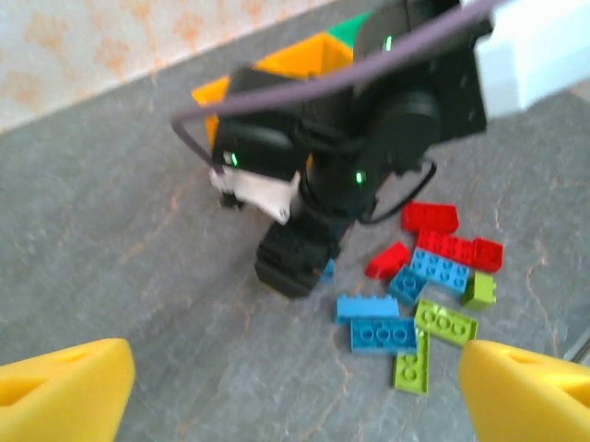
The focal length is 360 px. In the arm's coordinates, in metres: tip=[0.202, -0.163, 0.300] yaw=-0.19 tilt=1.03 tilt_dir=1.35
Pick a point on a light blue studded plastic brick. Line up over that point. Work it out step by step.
Light blue studded plastic brick: at (373, 336)
Where the gripper would land: (281, 429)
Error right in the image ≈ 0.091 m
Error up in the image ≈ 0.082 m
Image right, in the arm's axes = (cos(yaw), sin(yaw)) = (cos(-0.19), sin(-0.19)) = (0.982, -0.189)
Image up, in the arm's axes = (-sin(yaw), cos(yaw)) = (0.189, 0.982)
Move = error right × image right + error up × image up = 0.091 × (0.982, -0.189) + 0.082 × (0.189, 0.982) = (0.105, 0.063) m
New position = tip + move = (0.202, -0.163) + (0.105, 0.063) = (0.307, -0.100) m
Length of the move = √(0.105² + 0.063²) = 0.122 m
Lined up before moving (within 0.02 m)? 0.122 ≥ 0.02, so no
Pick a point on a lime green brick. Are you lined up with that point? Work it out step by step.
Lime green brick: at (410, 375)
Where the gripper would land: (281, 429)
Error right in the image ≈ 0.127 m
Error up in the image ≈ 0.047 m
Image right, in the arm's axes = (cos(yaw), sin(yaw)) = (cos(-0.19), sin(-0.19)) = (0.982, -0.189)
Image up, in the arm's axes = (-sin(yaw), cos(yaw)) = (0.189, 0.982)
Move = error right × image right + error up × image up = 0.127 × (0.982, -0.189) + 0.047 × (0.189, 0.982) = (0.134, 0.022) m
New position = tip + move = (0.202, -0.163) + (0.134, 0.022) = (0.336, -0.141) m
Length of the move = √(0.134² + 0.022²) = 0.136 m
Lined up (within 0.02 m)? 0.136 ≥ 0.02, so no
